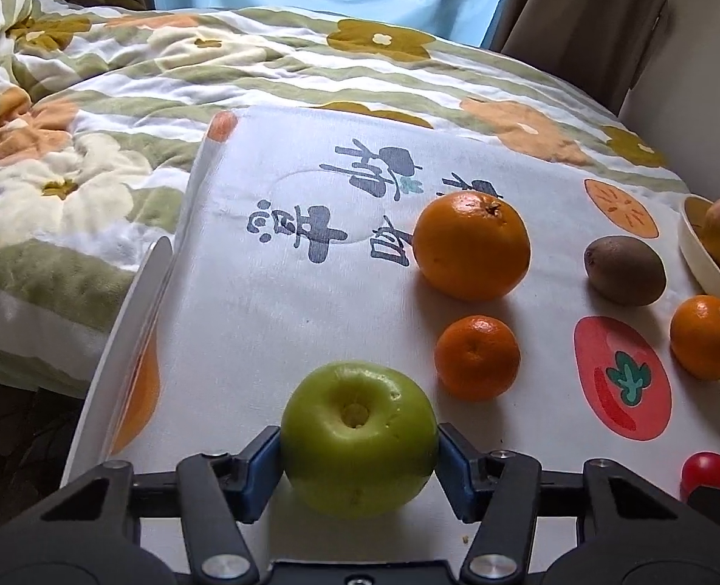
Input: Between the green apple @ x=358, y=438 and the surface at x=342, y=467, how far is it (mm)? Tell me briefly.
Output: They're about 9 mm apart.
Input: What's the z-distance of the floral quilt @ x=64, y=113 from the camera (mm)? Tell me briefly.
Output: It's 649 mm away.
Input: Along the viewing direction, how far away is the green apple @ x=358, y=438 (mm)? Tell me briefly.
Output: Close to 120 mm.
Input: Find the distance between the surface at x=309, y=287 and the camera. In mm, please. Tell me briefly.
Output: Roughly 222 mm.
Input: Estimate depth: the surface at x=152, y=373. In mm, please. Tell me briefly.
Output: 169 mm, roughly.
